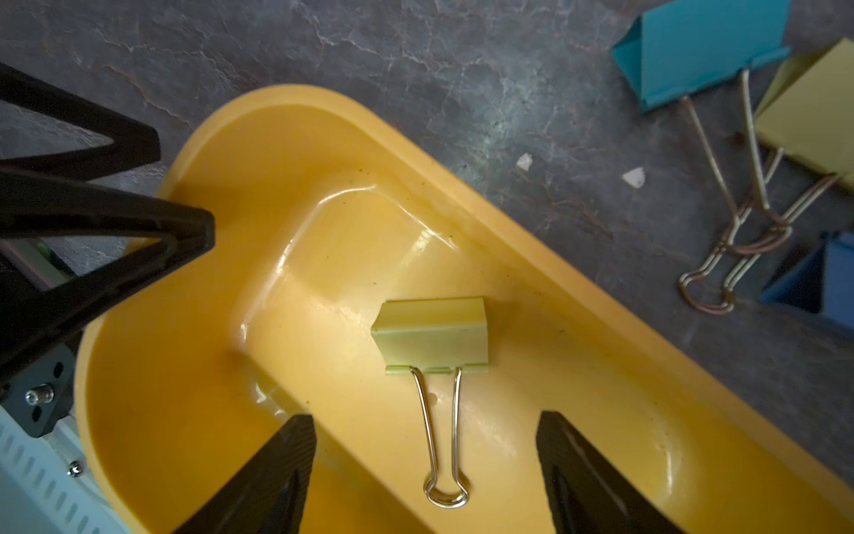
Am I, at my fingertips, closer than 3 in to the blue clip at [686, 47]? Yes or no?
No.

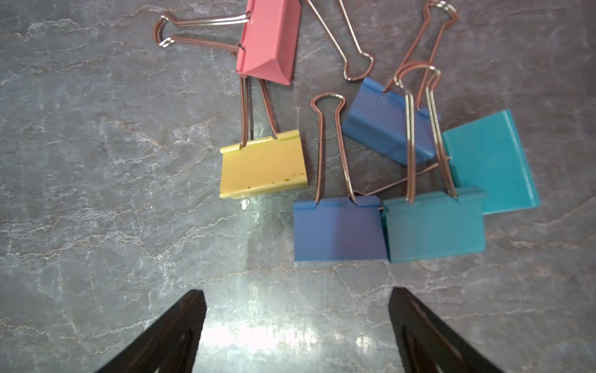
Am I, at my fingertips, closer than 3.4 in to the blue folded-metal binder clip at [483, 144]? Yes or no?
No.

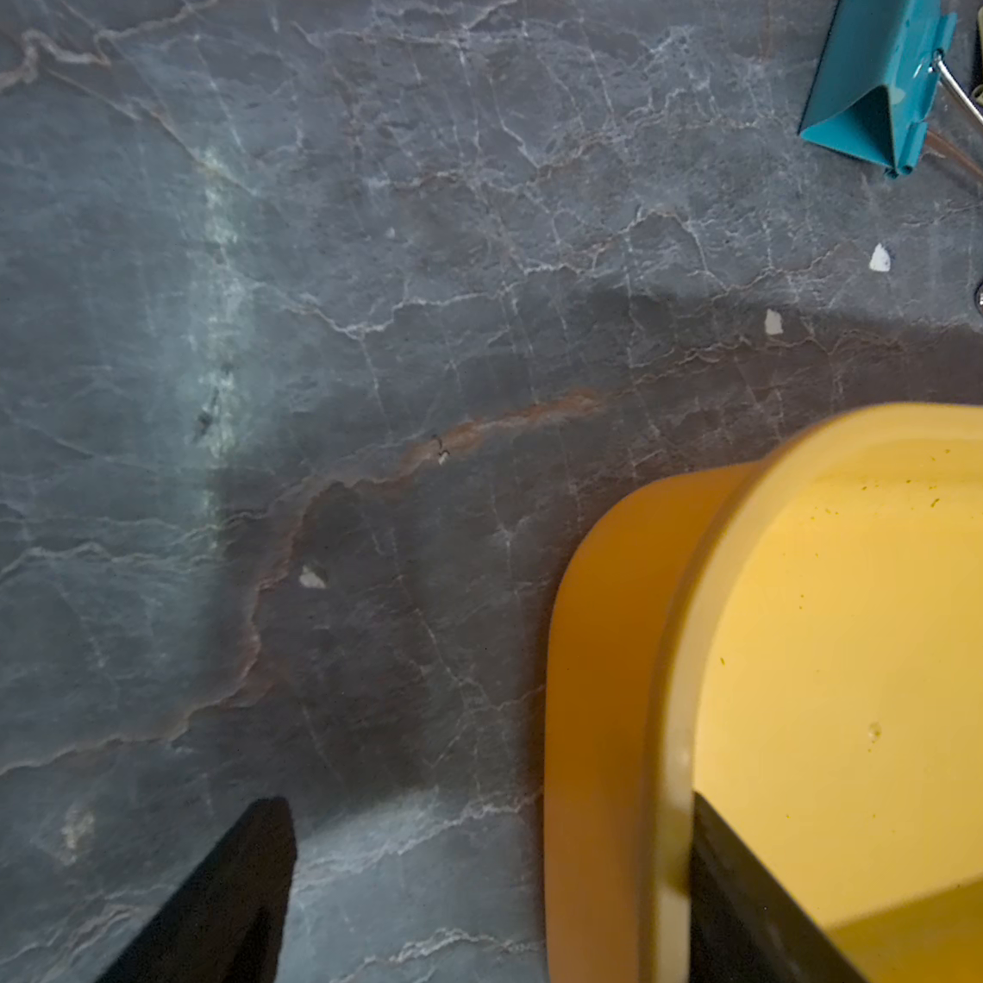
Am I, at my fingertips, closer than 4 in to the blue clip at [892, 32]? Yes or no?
No.

